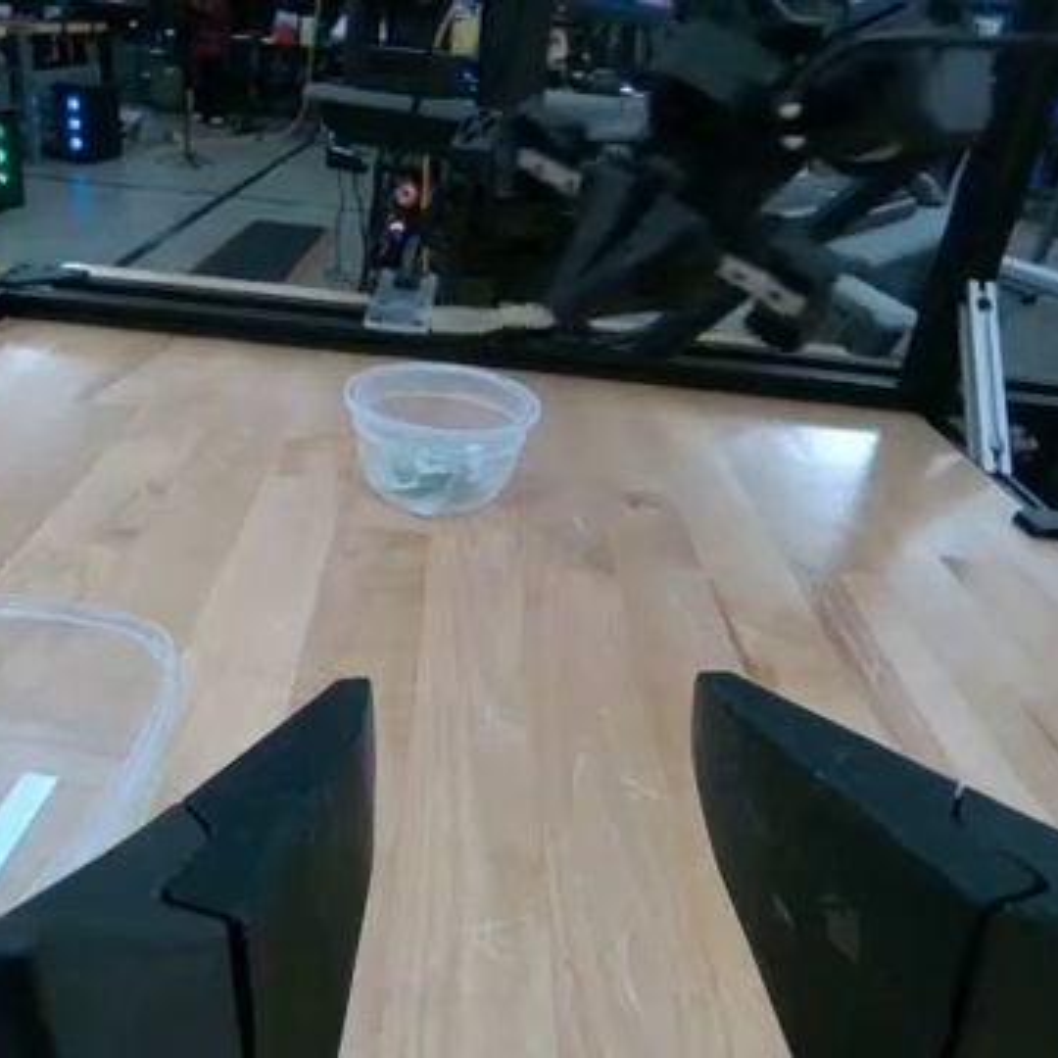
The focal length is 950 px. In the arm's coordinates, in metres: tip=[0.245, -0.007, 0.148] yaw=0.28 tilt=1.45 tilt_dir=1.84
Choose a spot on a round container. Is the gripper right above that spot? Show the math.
Round container: at (454, 471)
Where the gripper would land: below the picture
Offset right in the picture ≈ 0.011 m
Offset up in the picture ≈ 0.377 m
Picture right, in the arm's axes = (cos(yaw), sin(yaw)) = (cos(0.28), sin(0.28)) = (0.961, 0.276)
Picture up, in the arm's axes = (-sin(yaw), cos(yaw)) = (-0.276, 0.961)
Move = offset right · picture right + offset up · picture up = 0.011 · (0.961, 0.276) + 0.377 · (-0.276, 0.961) = (-0.093, 0.365) m
Goal = tip + move = (0.245, -0.007) + (-0.093, 0.365) = (0.152, 0.358) m
Distance to move = √((-0.093)² + 0.365²) = 0.377 m
Lined up (within 0.02 m)? 0.377 ≥ 0.02, so no
